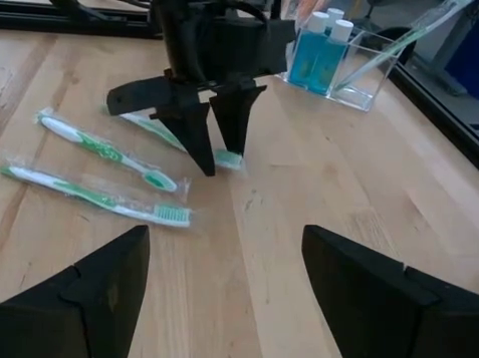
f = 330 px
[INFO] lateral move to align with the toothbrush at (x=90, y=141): Left by 4.6 in.
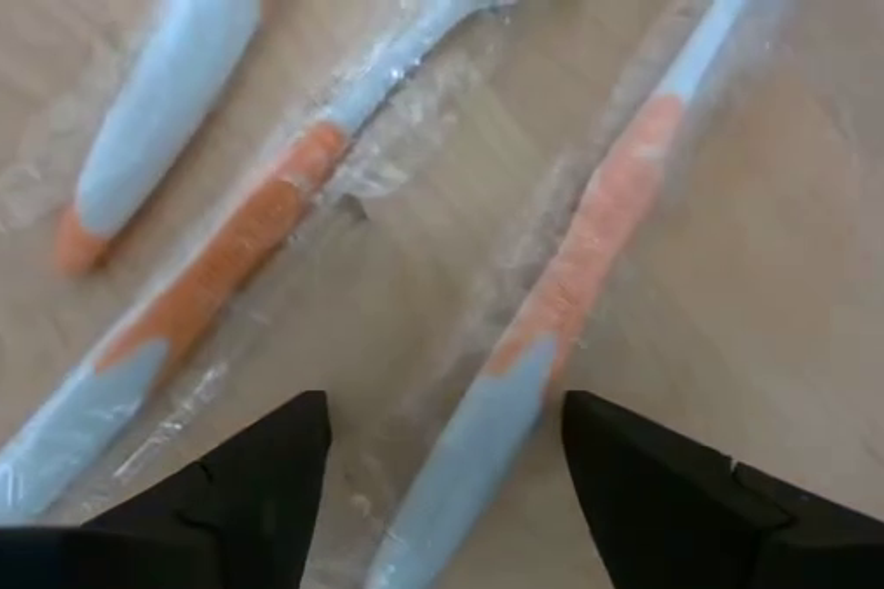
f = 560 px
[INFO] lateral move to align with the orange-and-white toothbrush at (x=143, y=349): Left by 2.2 in.
